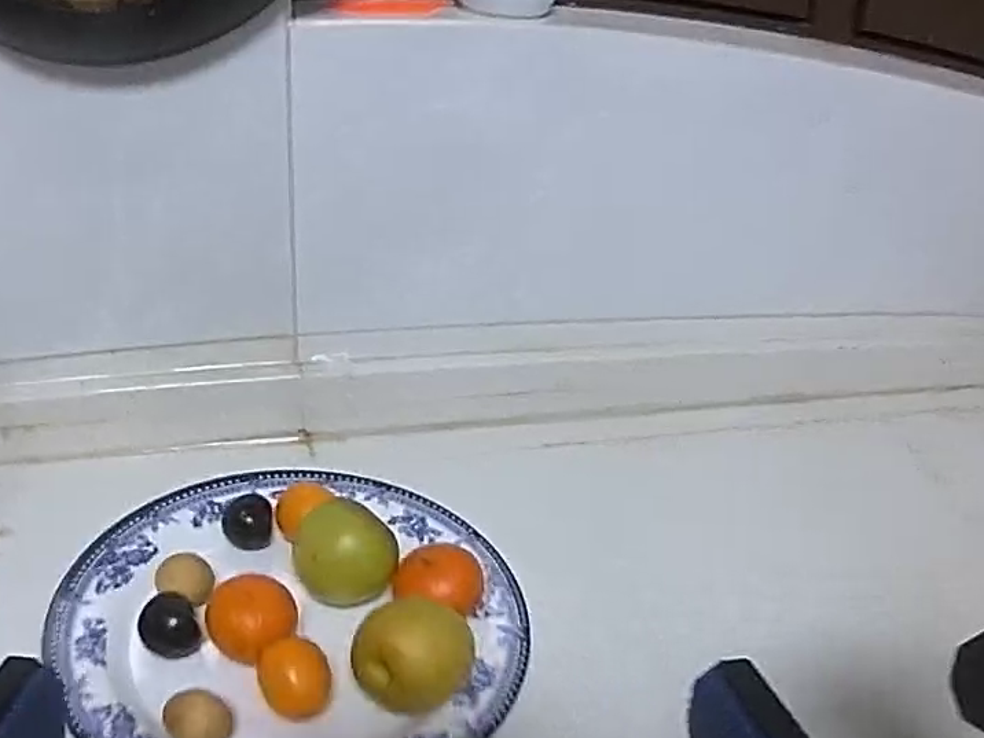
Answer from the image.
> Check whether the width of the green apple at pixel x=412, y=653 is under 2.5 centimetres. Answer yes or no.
no
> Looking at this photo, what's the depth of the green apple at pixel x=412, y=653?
About 32.5 centimetres.
